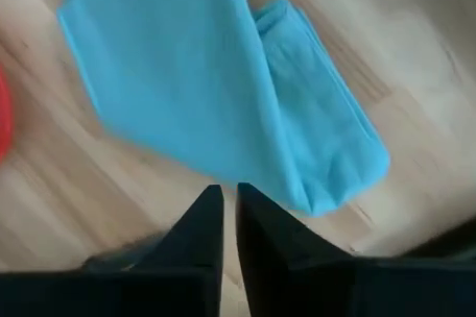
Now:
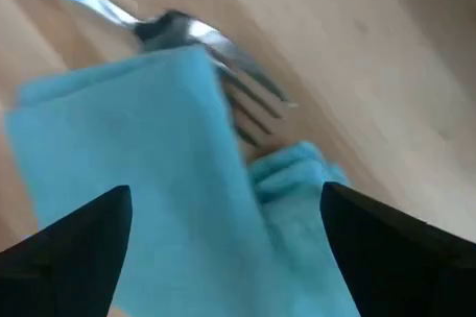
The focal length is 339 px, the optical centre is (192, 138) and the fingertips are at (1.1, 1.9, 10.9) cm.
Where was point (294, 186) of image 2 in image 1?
[275, 22]
